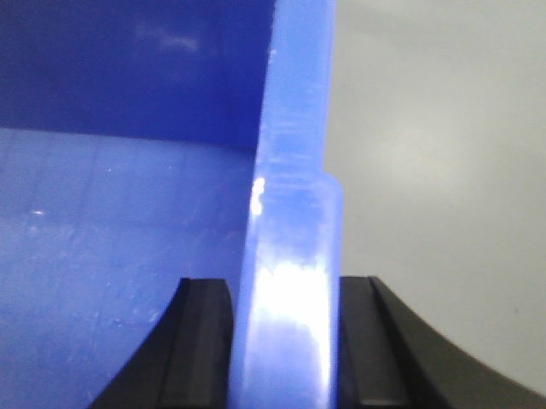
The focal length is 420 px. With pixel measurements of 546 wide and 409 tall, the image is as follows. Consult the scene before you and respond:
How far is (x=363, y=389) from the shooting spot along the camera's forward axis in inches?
3.08

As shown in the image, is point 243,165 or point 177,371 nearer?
point 177,371

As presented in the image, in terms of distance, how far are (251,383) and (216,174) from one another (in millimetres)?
220

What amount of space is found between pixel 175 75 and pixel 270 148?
0.149 metres

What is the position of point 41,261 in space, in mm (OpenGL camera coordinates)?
(-149, -45, -275)

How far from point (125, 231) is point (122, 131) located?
7.0 cm

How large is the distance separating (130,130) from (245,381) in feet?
0.791

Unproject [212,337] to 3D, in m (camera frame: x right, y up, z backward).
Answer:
(-0.013, -0.032, -0.091)

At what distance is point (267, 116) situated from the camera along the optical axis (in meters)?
0.115

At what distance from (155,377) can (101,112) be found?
0.233 m

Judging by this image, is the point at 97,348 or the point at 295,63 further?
the point at 97,348

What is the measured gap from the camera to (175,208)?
284 millimetres

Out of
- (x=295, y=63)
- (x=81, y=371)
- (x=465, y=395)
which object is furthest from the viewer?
(x=81, y=371)

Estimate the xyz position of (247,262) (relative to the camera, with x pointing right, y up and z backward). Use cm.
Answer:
(-0.6, -1.6, -9.6)

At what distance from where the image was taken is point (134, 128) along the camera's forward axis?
0.942ft

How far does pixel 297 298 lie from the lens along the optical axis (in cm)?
9.2

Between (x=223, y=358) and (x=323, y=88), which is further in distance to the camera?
(x=323, y=88)

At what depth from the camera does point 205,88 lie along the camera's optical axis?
24.3 cm

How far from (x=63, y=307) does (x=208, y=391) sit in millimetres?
223

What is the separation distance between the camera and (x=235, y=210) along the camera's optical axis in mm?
285

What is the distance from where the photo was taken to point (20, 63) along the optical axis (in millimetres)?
232

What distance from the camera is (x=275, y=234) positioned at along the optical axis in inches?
3.86

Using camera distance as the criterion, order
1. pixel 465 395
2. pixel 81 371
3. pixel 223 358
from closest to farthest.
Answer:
pixel 465 395
pixel 223 358
pixel 81 371
